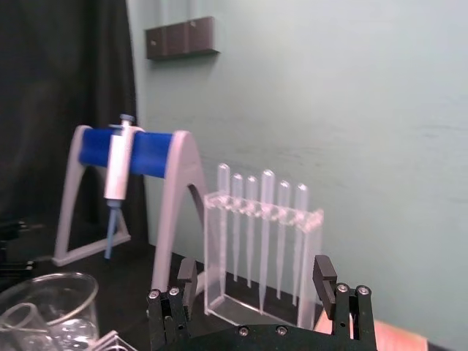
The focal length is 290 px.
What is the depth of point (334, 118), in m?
0.678
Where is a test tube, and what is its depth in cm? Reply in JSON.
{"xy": [268, 175], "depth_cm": 35.0}
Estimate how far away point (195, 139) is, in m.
0.920
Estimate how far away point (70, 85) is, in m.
0.846
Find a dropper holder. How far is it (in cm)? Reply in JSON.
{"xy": [267, 238], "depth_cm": 38.1}
